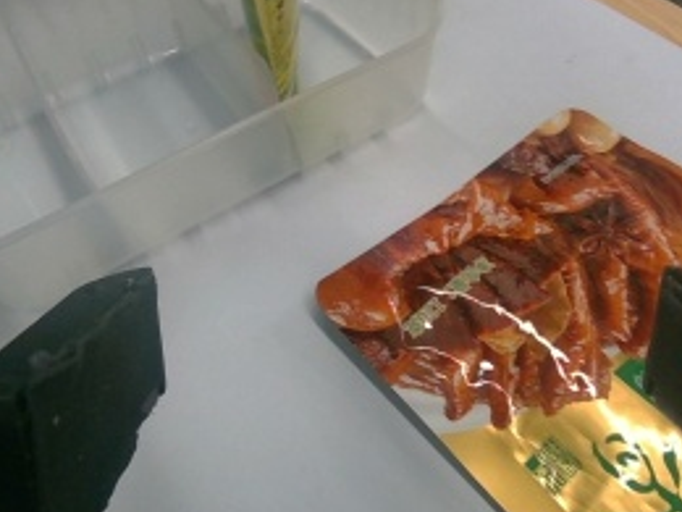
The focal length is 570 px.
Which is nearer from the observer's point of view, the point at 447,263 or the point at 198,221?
the point at 447,263

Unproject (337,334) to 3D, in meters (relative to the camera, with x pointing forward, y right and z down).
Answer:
(0.220, -0.001, 0.030)

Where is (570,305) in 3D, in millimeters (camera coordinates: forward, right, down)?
(205, 84, 18)

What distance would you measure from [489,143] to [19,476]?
0.25 m

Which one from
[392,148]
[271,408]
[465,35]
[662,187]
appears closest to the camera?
[271,408]

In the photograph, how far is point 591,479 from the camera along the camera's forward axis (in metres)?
0.17

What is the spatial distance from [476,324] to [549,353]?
0.089 ft

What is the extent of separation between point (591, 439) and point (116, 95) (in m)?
0.28

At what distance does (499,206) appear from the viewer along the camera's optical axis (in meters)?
0.24

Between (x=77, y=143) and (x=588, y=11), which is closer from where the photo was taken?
(x=77, y=143)

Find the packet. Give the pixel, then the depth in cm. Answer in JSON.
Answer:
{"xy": [533, 342], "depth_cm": 19.9}

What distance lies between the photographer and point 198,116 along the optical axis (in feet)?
0.97

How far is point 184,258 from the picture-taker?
0.804 feet

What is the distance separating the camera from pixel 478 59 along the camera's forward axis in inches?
12.09

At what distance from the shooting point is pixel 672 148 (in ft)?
0.86

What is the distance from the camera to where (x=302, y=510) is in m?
0.18

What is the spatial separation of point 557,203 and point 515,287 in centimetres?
4.7

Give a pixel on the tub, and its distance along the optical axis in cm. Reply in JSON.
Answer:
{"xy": [127, 116], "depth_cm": 30.0}

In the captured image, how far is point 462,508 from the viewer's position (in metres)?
0.18
